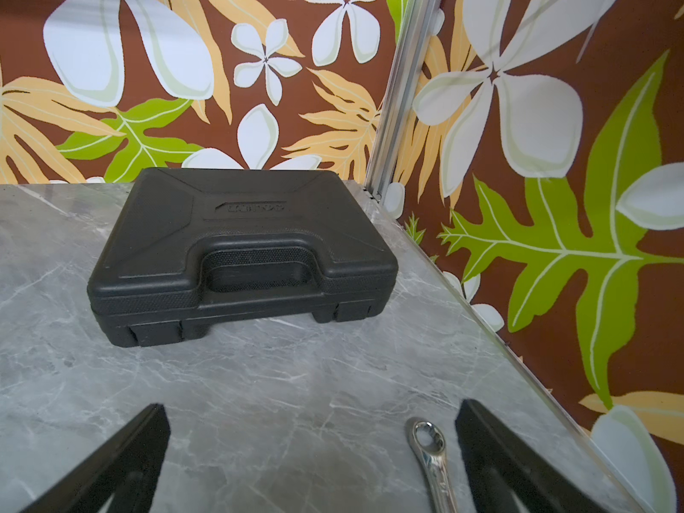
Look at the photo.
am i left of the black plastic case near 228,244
nope

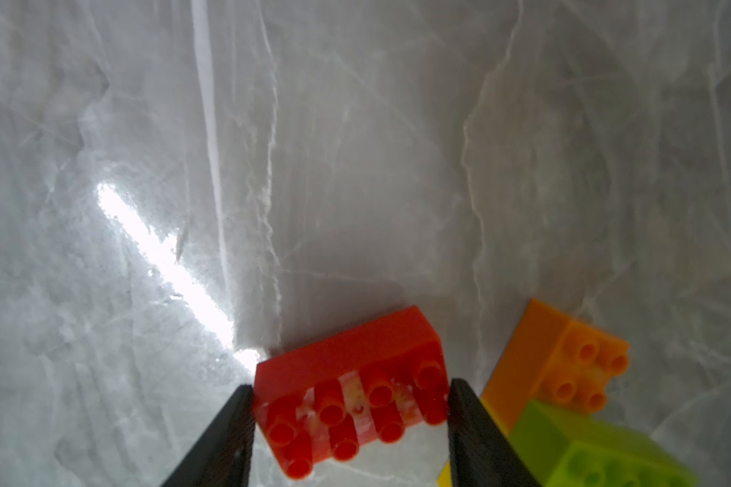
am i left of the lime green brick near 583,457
yep

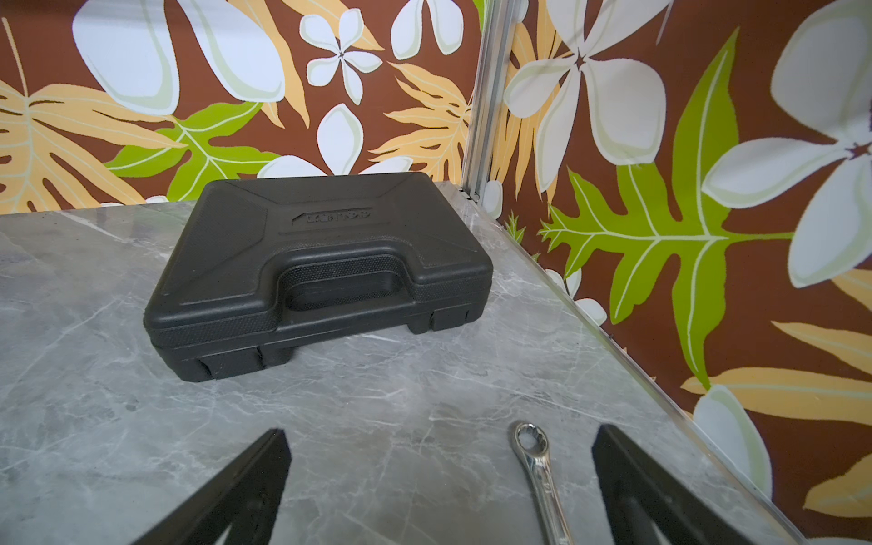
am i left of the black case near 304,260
nope

